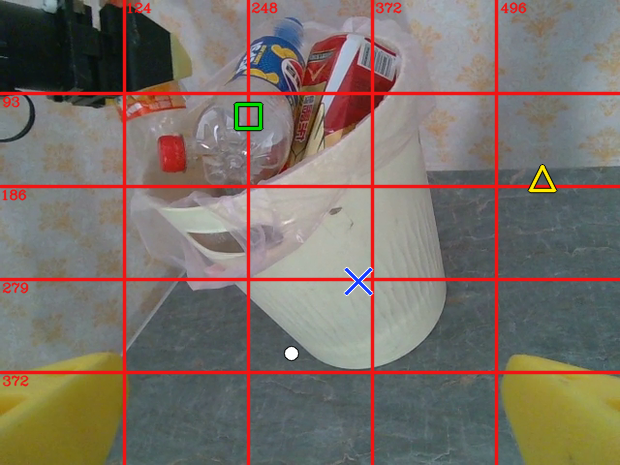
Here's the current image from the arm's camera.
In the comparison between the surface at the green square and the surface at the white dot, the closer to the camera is the surface at the green square.
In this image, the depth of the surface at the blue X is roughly 343 millimeters.
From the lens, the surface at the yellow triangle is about 545 millimeters away.
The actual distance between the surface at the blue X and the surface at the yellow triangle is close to 374 millimeters.
